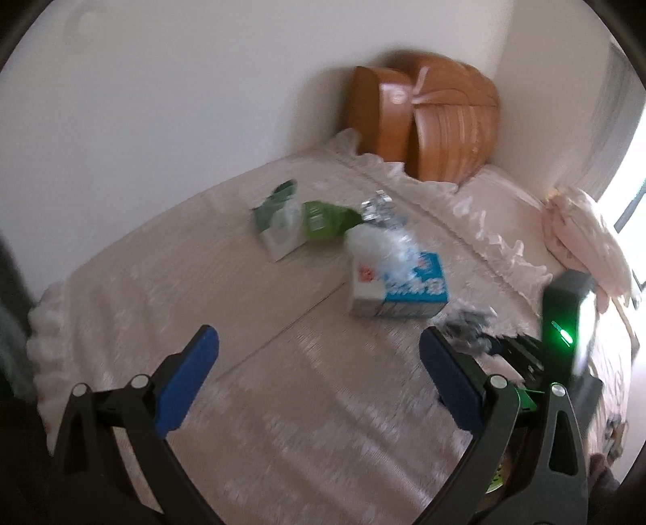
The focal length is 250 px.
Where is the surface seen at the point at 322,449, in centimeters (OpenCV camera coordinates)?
(0.4, 16.4, 17.6)

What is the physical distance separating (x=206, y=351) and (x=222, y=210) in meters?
0.296

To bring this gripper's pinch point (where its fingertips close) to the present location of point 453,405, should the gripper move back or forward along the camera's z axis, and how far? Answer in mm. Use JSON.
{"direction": "back", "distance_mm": 57}

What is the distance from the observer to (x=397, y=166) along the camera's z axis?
1.435 feet

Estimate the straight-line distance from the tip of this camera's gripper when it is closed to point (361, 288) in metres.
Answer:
0.112

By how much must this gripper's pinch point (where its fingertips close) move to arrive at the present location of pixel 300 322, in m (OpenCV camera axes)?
(-0.018, 0.025, 0.120)

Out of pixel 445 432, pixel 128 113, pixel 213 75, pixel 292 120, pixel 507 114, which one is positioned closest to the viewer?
pixel 445 432

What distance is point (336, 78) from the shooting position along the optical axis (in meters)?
0.397

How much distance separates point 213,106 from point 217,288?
26.8 cm

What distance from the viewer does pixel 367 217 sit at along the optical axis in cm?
27.7

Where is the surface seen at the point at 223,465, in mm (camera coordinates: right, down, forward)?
(-84, 178, 155)

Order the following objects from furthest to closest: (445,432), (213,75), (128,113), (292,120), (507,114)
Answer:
(507,114), (292,120), (213,75), (128,113), (445,432)

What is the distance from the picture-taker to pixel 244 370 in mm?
215

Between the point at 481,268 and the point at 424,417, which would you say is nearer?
the point at 424,417

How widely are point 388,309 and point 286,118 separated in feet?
1.235

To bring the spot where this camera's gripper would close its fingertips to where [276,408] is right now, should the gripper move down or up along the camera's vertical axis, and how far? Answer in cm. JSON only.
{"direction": "down", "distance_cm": 9.5}

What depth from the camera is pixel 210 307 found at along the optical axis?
0.250 meters

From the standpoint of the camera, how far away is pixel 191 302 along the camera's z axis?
25.1 cm

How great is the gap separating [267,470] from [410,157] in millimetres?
652

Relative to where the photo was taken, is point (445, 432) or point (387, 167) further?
point (387, 167)

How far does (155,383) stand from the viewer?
6.5cm

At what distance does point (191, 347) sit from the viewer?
3.47 inches

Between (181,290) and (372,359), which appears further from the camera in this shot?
(181,290)

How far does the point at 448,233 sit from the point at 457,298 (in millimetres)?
117

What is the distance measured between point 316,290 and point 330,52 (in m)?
0.433

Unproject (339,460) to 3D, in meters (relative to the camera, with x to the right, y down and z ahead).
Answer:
(0.019, 0.173, 0.170)

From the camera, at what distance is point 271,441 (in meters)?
0.176
